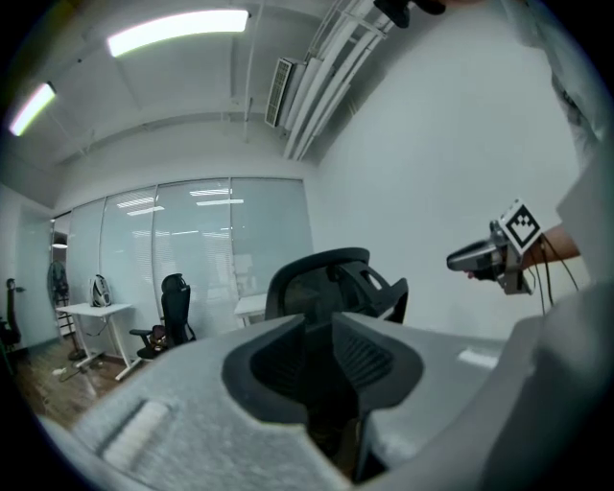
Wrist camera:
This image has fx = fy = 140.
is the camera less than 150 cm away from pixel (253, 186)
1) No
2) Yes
1
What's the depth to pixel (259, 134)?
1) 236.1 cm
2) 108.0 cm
1
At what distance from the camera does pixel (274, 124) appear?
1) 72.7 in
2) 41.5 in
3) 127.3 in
1
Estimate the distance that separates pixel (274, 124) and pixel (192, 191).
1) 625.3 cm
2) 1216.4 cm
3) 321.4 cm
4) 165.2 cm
4
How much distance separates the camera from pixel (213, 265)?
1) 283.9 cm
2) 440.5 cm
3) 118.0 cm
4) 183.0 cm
4
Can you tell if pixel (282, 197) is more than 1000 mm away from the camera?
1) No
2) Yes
2
